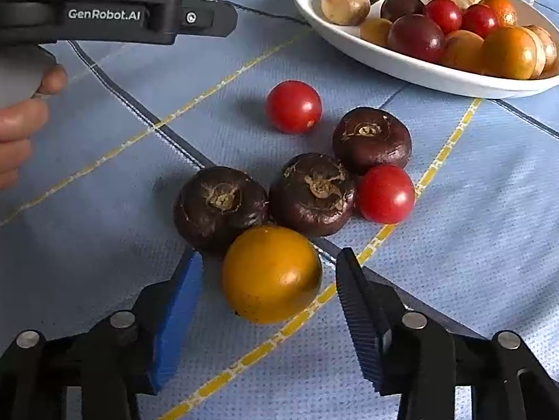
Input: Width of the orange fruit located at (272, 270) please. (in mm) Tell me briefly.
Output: Looks like 36 millimetres.
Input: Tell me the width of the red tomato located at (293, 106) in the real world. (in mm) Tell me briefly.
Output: 32 millimetres or so.
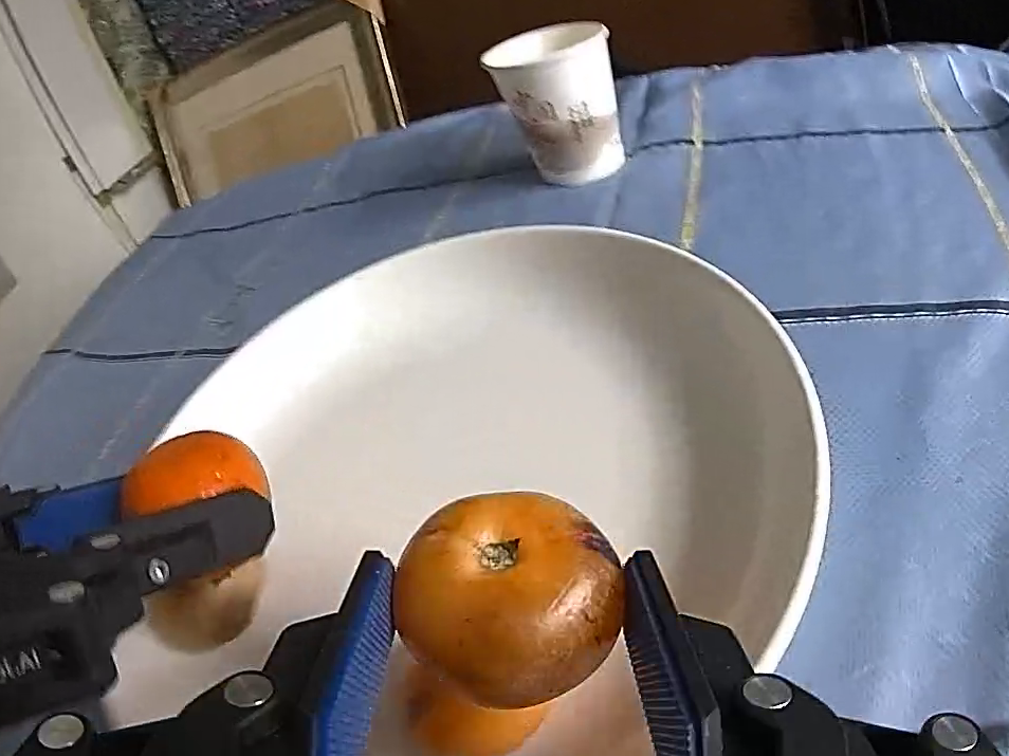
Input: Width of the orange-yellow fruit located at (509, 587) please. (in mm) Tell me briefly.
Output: Looks like 42 millimetres.
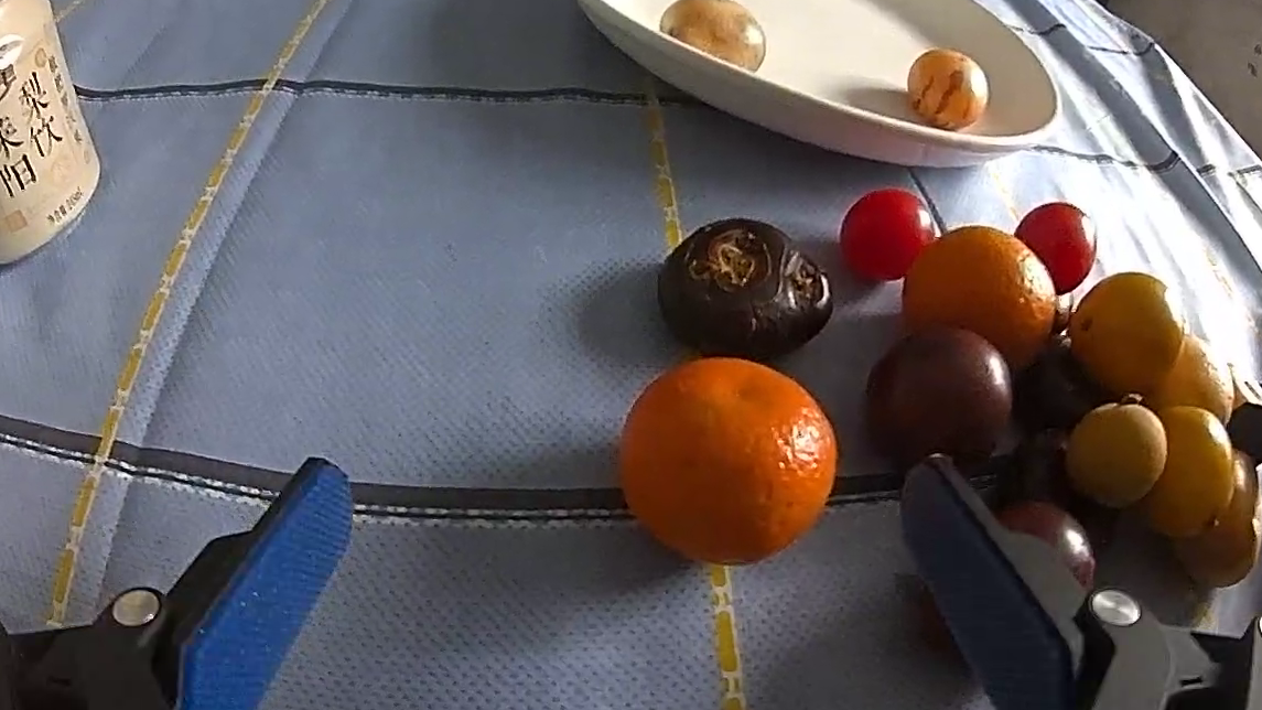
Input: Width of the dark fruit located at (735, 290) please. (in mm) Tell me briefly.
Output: Looks like 43 millimetres.
